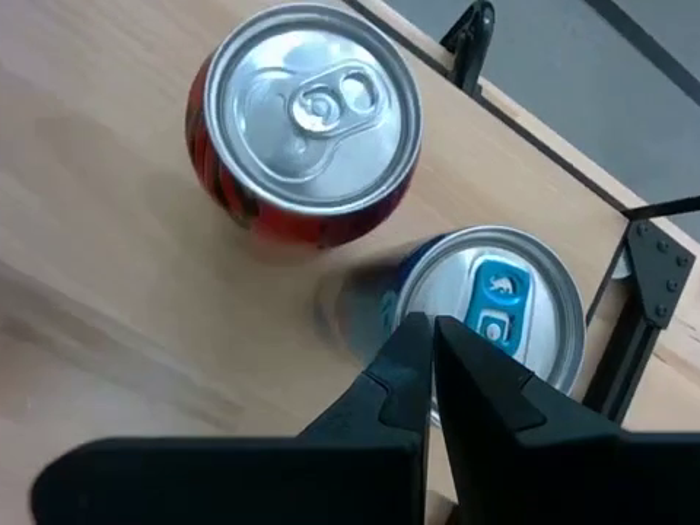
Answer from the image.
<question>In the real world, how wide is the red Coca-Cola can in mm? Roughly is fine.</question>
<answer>58 millimetres</answer>
